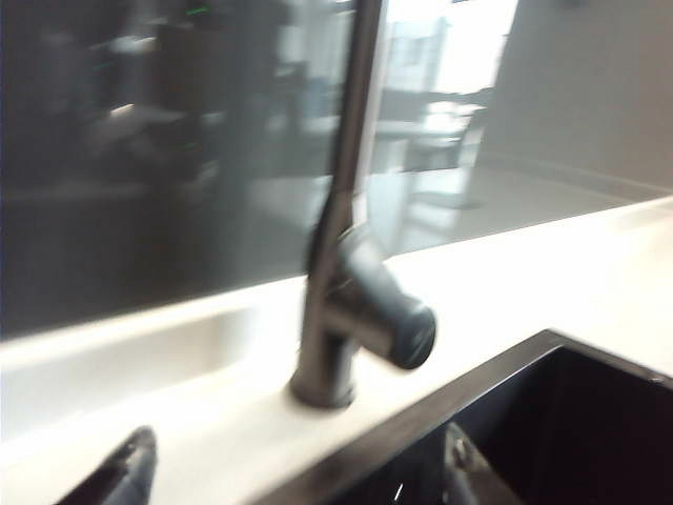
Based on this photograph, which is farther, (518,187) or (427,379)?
(518,187)

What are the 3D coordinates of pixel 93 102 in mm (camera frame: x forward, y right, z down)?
(253, -133, -80)

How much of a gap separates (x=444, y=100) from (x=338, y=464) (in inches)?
13.73

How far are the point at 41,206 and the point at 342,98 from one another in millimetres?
172

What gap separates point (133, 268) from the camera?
0.29 meters

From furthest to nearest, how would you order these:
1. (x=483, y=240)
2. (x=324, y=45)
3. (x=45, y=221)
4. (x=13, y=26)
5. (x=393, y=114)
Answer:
(x=483, y=240) > (x=393, y=114) > (x=324, y=45) > (x=45, y=221) > (x=13, y=26)

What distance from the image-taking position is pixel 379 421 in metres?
0.31

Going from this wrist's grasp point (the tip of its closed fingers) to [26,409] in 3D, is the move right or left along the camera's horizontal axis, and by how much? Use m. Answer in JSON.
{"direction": "left", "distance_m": 0.157}

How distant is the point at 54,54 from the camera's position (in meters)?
0.23

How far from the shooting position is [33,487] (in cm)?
23.3

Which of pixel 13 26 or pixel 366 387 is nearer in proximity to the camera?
pixel 13 26

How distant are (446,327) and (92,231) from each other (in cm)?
31.5

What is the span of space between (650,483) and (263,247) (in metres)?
0.34

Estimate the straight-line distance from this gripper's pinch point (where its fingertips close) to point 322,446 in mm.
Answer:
203

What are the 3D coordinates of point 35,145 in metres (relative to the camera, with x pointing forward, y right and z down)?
(0.243, -0.157, -0.055)

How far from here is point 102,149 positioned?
26.4 centimetres

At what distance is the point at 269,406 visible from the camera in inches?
12.41

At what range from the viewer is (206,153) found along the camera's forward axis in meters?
0.31

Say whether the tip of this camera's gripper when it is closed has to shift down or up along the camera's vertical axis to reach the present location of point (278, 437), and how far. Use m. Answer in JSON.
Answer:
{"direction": "down", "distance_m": 0.073}

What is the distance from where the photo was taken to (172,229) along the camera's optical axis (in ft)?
1.01

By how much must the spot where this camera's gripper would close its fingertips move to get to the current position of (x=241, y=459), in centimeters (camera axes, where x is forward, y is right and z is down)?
(17.4, -4.9, 7.7)

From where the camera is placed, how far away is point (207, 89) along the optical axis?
29.7 centimetres

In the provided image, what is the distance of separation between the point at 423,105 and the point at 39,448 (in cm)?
39.0

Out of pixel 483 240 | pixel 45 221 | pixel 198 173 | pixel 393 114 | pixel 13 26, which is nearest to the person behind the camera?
pixel 13 26

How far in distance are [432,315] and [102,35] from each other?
231 millimetres

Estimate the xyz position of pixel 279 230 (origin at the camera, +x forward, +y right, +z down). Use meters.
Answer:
(0.371, -0.052, -0.018)

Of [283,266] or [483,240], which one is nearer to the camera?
[283,266]
